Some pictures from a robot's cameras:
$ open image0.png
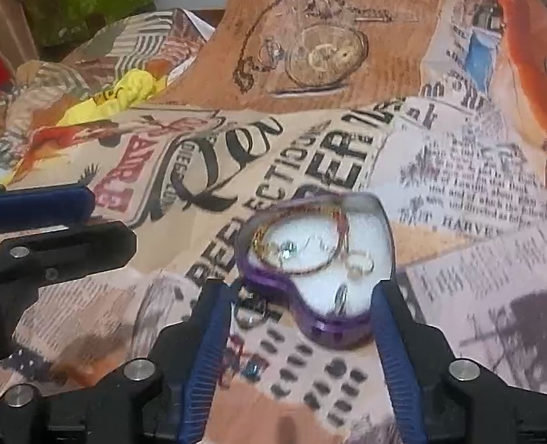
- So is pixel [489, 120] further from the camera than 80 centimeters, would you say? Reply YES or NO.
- NO
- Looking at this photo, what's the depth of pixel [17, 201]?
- 15.5 centimeters
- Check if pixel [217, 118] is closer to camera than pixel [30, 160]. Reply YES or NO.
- NO
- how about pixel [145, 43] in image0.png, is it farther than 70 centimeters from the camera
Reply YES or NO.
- YES
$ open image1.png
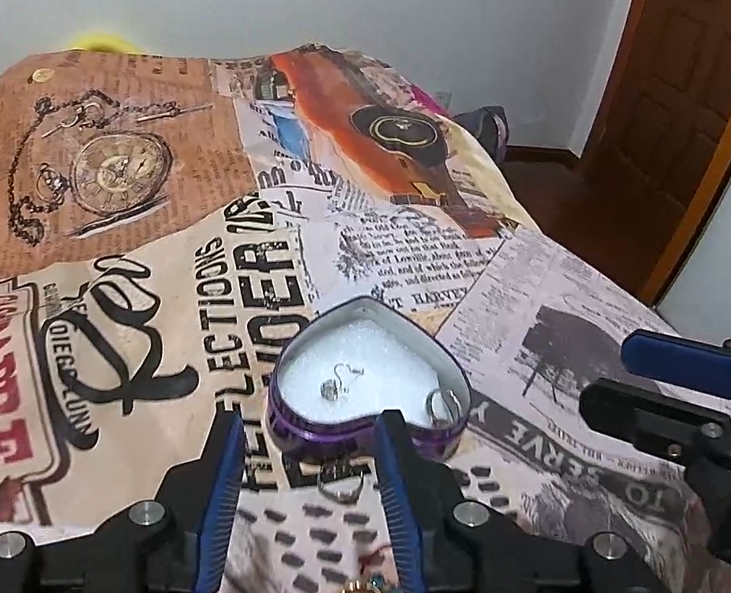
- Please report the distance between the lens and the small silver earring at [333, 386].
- 23.2 centimeters
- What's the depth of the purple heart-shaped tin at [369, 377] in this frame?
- 24.5 centimeters
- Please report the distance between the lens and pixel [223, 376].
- 24.2 centimeters
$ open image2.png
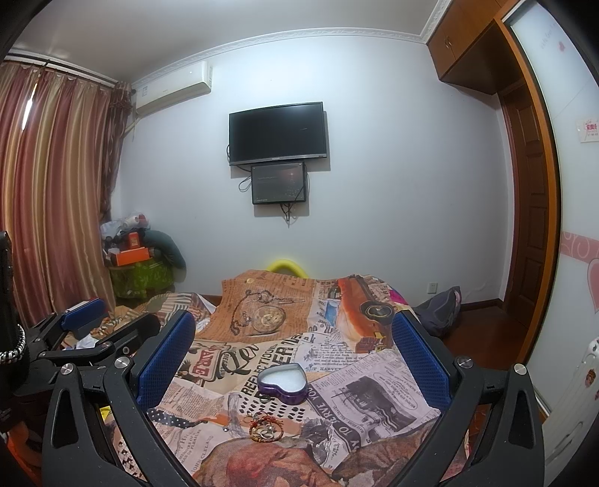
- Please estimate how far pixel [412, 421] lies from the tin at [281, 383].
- 26.2 centimeters
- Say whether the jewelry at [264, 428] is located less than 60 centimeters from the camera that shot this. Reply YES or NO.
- YES
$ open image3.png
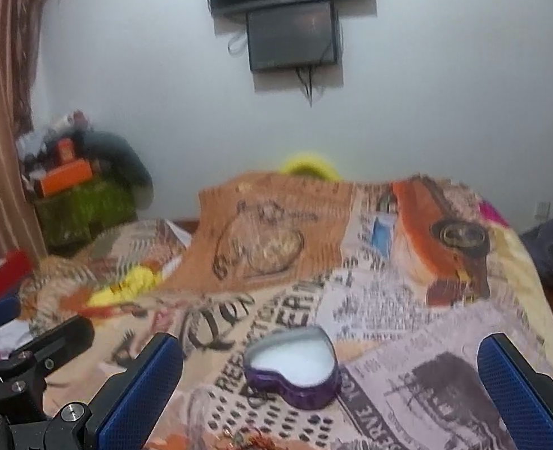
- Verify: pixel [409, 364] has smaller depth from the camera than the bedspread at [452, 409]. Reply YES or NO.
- NO
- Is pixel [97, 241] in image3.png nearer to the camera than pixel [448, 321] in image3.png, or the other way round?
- pixel [448, 321] in image3.png
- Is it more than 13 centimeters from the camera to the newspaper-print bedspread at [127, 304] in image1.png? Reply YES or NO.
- YES
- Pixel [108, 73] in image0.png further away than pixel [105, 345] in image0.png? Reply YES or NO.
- YES
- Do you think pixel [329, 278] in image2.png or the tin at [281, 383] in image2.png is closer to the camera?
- the tin at [281, 383] in image2.png
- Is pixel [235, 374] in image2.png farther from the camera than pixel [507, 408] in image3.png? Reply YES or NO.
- YES
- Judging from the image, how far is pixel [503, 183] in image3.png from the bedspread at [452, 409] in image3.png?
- 152.3 centimeters
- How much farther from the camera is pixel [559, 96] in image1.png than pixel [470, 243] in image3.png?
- 122.4 centimeters
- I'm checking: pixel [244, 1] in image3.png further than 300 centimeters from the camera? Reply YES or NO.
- NO
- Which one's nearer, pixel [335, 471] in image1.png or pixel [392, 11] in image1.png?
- pixel [335, 471] in image1.png
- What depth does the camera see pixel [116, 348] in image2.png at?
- 9.4 centimeters
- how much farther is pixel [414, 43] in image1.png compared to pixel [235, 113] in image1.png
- 91.9 centimeters
